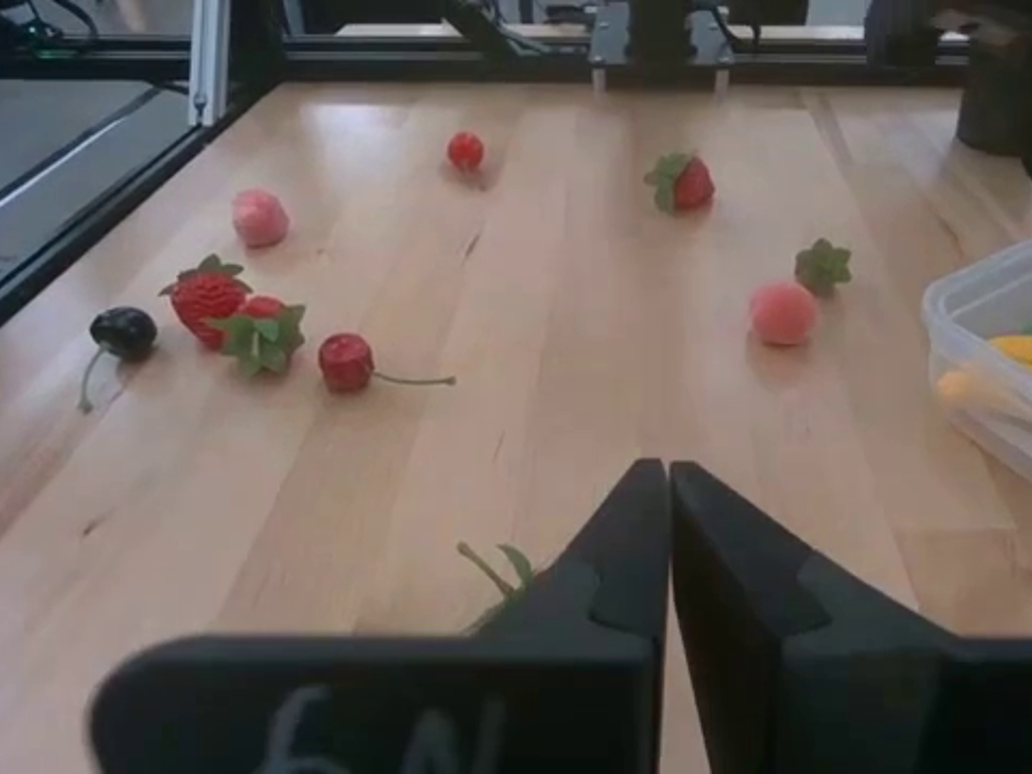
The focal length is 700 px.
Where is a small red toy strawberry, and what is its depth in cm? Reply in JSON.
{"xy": [209, 291], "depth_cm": 33.2}
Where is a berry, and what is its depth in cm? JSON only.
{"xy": [342, 355], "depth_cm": 30.9}
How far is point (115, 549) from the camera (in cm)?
25.2
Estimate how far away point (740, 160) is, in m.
0.503
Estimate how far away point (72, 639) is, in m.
0.225
